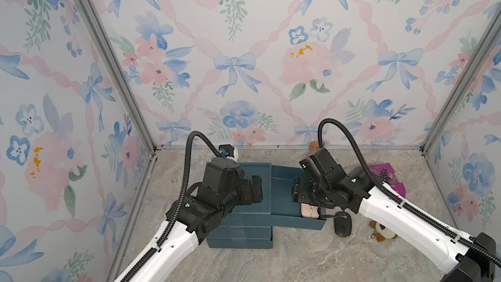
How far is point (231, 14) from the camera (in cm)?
86.6
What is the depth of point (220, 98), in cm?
108.6
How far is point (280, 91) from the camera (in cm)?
107.3
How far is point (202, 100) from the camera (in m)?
1.098
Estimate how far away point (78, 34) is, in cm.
81.1
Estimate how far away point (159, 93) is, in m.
1.071
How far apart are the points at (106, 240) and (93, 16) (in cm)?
68.3
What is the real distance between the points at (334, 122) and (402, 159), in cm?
73.0
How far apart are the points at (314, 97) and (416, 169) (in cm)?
51.2
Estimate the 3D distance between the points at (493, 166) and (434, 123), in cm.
32.1
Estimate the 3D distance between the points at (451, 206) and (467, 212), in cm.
8.9
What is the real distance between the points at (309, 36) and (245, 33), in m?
0.206
